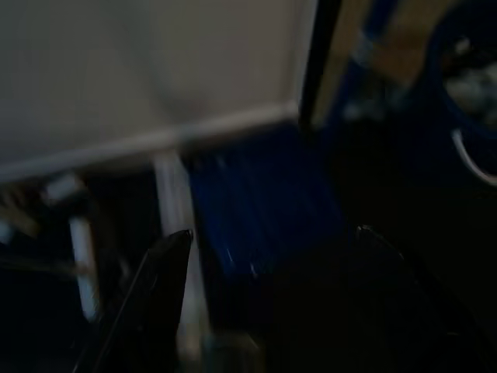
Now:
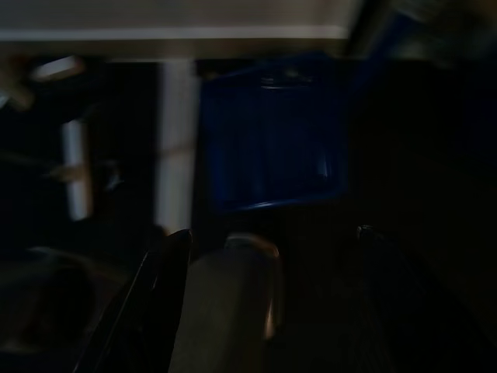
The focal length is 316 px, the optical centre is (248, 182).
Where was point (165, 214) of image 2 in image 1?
hidden
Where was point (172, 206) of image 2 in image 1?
hidden
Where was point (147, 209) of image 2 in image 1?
hidden
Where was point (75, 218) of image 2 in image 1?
[87, 317]
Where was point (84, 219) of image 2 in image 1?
[96, 316]
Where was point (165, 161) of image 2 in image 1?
hidden
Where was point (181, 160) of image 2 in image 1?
hidden
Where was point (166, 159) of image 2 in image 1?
hidden
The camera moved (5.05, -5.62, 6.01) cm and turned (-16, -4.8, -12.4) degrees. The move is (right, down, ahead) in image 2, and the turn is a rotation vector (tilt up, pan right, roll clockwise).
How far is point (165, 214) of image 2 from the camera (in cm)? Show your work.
Same point in image 1: hidden, so can't triangulate
Depth by eye ≈ 62.4 cm
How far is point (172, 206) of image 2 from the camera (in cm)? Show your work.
Same point in image 1: hidden, so can't triangulate
Depth by eye ≈ 62.9 cm
